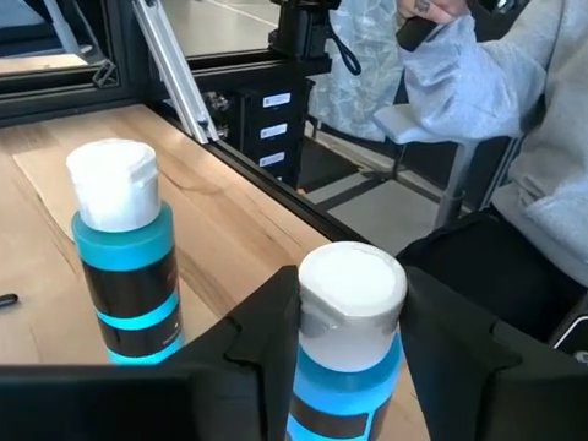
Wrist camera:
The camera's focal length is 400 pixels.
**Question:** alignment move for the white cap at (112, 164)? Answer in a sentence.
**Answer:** To point right at the white cap at (112, 164), I need to shift 0.075 metres left and 0.030 metres up.

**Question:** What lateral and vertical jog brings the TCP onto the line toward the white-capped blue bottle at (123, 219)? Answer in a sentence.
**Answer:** The lateral and vertical move bringing the gripper in line with the white-capped blue bottle at (123, 219) is 0.073 metres left and 0.012 metres up.

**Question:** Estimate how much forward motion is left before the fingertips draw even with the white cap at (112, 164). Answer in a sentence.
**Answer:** Depth-wise, along the approach, the white cap at (112, 164) lies in front of the fingers by 0.028 metres.

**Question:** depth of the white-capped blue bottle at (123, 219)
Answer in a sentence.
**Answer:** In this image, the depth of the white-capped blue bottle at (123, 219) is roughly 0.130 metres.

